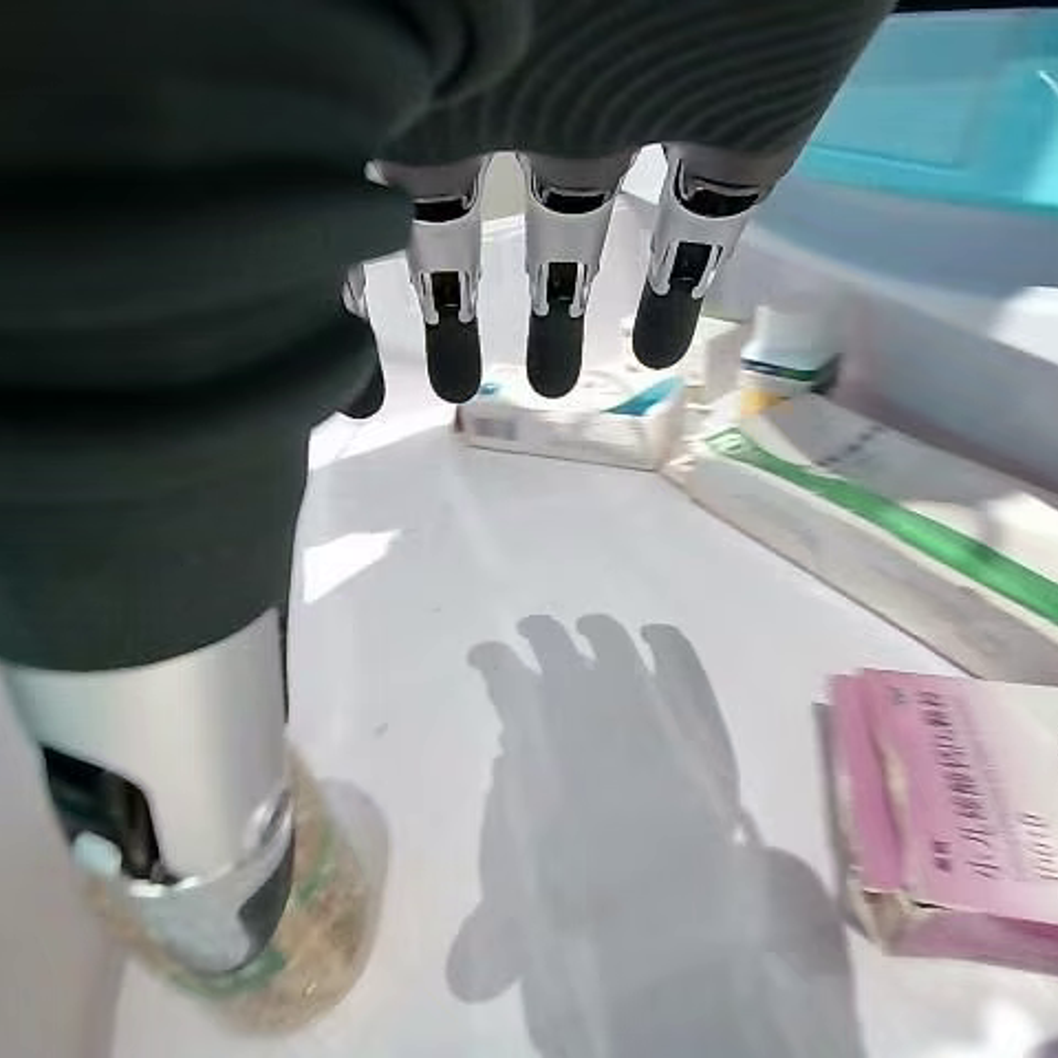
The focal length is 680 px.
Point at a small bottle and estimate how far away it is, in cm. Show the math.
Position in the image: (790, 358)
Edges: (790, 307), (790, 397)
Apparent span = 397 - 307 = 90 px
Real span ≈ 4.6 cm
Depth = focal length × real span / apparent span = 680 × 4.6 / 90 = 34.8 cm
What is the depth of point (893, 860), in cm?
17.4
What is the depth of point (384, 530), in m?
0.36
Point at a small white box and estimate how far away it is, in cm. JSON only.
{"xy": [620, 419], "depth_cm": 36.4}
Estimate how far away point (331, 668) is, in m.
0.29
